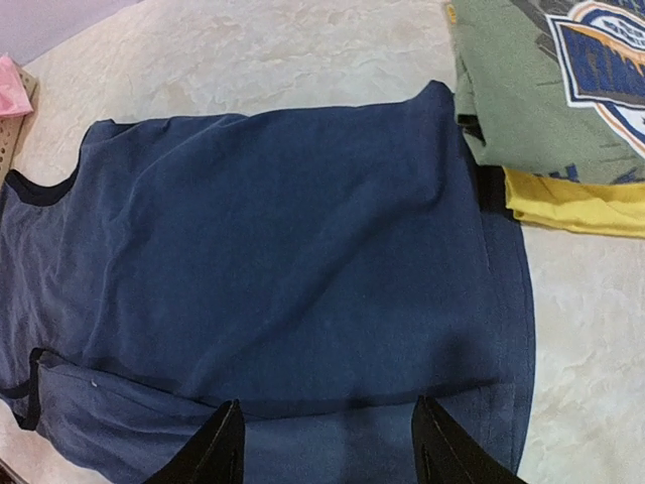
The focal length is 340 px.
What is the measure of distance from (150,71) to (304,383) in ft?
1.179

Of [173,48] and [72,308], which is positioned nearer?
[72,308]

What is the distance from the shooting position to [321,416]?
0.207m

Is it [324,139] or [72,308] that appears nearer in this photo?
[324,139]

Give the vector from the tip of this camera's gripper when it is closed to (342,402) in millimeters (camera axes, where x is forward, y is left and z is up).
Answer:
(118, -11, -55)

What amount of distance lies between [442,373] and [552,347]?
0.081 metres

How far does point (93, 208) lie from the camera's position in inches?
11.28

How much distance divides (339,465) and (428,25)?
0.363 metres

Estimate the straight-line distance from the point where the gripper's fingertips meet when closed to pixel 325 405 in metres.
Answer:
0.133

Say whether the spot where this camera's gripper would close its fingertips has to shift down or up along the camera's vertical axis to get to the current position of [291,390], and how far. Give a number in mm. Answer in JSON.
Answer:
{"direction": "down", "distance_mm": 49}

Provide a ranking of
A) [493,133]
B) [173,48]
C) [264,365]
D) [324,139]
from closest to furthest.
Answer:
1. [493,133]
2. [264,365]
3. [324,139]
4. [173,48]

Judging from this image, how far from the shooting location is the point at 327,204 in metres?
0.243

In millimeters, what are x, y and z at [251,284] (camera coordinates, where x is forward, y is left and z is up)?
(241, 52, -31)

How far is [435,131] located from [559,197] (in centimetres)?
9.6

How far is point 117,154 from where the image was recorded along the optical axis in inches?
11.09

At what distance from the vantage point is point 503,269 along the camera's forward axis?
0.207 metres

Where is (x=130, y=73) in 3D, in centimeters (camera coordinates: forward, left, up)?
(33.5, 23.3, 20.2)

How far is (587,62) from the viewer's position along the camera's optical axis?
14.4 centimetres

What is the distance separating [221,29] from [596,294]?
1.391 feet

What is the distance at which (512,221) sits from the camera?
0.213 metres

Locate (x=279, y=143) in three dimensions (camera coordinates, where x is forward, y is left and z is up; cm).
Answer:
(25.5, 3.4, 7.4)

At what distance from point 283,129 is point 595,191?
23.3cm

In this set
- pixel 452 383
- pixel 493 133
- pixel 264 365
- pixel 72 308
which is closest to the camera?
pixel 493 133

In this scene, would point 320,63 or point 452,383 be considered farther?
point 320,63

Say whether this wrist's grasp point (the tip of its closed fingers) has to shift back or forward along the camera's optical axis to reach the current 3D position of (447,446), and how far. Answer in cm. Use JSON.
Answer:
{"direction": "back", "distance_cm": 2.9}

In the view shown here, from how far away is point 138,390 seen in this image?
0.749 ft

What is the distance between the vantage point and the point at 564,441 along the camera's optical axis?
6.82 inches
